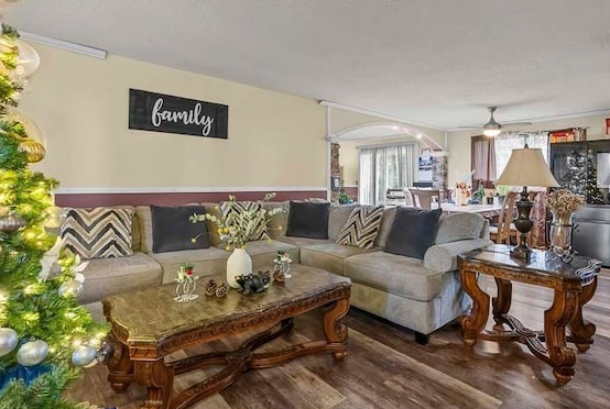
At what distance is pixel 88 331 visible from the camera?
116 cm

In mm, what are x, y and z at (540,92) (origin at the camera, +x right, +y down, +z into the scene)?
(2964, -1409, 4218)

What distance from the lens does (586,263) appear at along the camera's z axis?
216 cm

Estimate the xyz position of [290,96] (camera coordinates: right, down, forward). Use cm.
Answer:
(-19, -145, 464)

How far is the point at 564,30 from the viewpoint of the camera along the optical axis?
246cm

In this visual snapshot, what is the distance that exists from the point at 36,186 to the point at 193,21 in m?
1.93

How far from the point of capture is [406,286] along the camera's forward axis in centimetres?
252

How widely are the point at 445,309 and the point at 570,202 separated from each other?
3.72 feet

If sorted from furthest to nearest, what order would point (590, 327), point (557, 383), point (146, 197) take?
1. point (146, 197)
2. point (590, 327)
3. point (557, 383)

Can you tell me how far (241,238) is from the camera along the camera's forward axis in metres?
2.21

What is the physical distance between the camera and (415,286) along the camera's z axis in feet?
8.07

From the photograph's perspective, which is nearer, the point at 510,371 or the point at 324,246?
the point at 510,371

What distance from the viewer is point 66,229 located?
2850mm

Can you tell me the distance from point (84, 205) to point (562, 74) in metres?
4.92

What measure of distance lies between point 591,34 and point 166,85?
3.79 metres

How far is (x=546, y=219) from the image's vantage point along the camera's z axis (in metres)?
5.29

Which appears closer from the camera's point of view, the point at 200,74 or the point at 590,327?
the point at 590,327

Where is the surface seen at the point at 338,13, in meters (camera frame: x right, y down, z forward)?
(0.23, -1.29, 2.33)

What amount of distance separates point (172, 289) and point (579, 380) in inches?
96.6

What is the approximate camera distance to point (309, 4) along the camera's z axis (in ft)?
7.31

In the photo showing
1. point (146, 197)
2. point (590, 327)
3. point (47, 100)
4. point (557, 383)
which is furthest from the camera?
point (146, 197)

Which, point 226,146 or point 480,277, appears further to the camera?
point 226,146

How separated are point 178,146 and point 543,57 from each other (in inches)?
145
